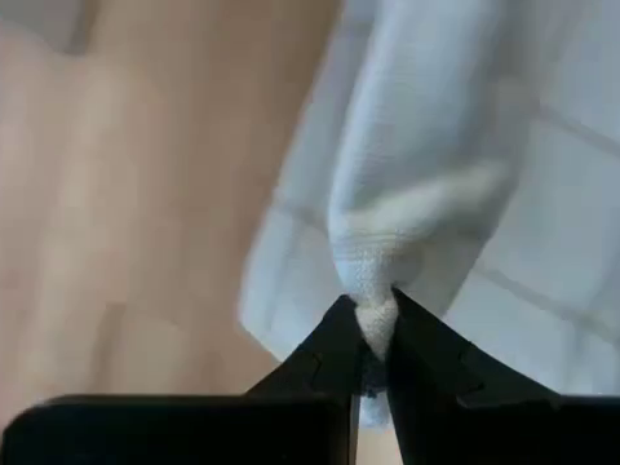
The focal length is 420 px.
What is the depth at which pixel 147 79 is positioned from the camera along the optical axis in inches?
8.73

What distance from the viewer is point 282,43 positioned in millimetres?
209

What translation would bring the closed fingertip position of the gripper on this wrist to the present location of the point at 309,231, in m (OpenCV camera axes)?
(-0.017, -0.020, 0.105)

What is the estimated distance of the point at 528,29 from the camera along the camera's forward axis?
18.3 cm

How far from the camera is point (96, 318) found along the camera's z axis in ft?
0.786

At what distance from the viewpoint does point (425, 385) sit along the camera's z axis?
0.217 feet

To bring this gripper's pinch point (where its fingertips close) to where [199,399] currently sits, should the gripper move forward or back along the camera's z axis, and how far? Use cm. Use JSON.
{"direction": "back", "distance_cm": 7.4}

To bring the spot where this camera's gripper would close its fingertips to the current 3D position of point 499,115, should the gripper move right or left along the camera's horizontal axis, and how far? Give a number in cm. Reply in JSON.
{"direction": "right", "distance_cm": 6.9}

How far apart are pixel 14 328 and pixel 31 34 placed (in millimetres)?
163

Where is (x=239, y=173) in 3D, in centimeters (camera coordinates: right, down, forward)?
(-3.6, -3.0, 21.8)

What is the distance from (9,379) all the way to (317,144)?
22.5 cm

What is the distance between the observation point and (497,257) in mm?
195

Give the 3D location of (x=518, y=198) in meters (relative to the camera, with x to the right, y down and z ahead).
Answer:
(0.099, -0.016, 0.191)

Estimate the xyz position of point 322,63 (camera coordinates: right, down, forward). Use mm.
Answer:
(6, -83, 206)

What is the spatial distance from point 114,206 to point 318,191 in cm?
11.1

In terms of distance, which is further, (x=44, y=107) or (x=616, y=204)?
(x=44, y=107)

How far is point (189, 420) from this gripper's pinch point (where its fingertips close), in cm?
7.9

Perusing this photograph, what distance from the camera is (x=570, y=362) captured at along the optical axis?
0.632 feet

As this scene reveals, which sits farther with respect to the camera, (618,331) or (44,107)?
(44,107)

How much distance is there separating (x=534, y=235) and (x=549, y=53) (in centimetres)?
8.4

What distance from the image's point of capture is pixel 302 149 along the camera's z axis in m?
0.211

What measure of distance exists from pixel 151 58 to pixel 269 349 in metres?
0.163

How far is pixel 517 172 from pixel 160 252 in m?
0.185

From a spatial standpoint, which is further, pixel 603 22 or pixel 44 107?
pixel 44 107

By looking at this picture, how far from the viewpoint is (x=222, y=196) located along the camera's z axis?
0.722ft
